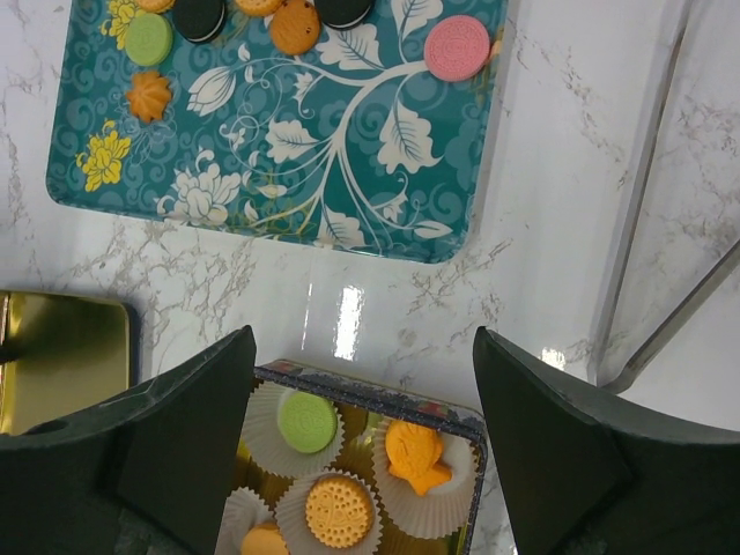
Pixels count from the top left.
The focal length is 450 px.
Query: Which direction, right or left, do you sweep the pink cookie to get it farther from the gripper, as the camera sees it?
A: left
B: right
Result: B
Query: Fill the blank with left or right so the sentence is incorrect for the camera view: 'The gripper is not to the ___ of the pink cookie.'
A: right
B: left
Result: B
